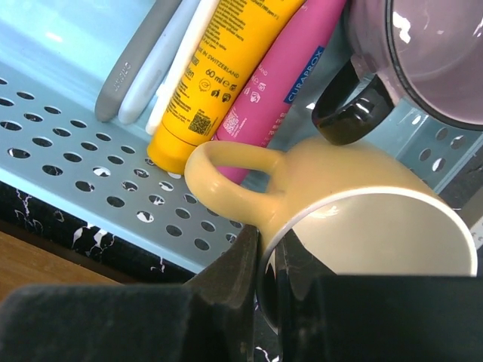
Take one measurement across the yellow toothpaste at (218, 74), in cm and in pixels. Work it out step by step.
Actual span: about 3.0 cm
Endpoints: (192, 57), (240, 89)
Span in the image = sqrt((240 - 192)^2 + (89 - 57)^2) = 58 px
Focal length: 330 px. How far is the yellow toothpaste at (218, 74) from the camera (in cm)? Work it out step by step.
Distance = focal length * actual span / span in the image = 330 * 3.0 / 58 = 17.1 cm
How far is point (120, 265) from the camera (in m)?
0.251
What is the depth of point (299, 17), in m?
0.153
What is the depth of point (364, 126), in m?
0.131
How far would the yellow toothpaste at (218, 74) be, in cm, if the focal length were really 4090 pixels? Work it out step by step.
Distance = focal length * actual span / span in the image = 4090 * 3.0 / 58 = 211.6 cm
